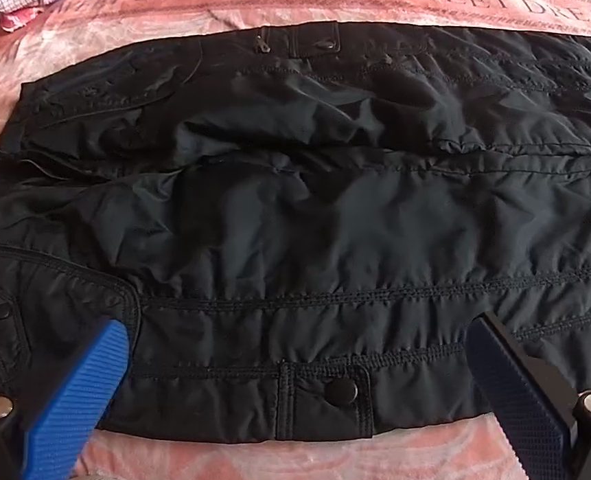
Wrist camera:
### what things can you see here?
there's a black garment-like item with snaps lying on a pinkish cloth, plus two gripper fingers at the sides.

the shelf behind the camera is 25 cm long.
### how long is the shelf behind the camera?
the shelf is 25 cm long.

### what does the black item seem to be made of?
it looks like a thin, slightly shiny synthetic fabric, maybe nylon.

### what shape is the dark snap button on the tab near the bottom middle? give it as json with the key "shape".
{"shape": "round"}

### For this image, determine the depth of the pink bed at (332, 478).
~230 mm

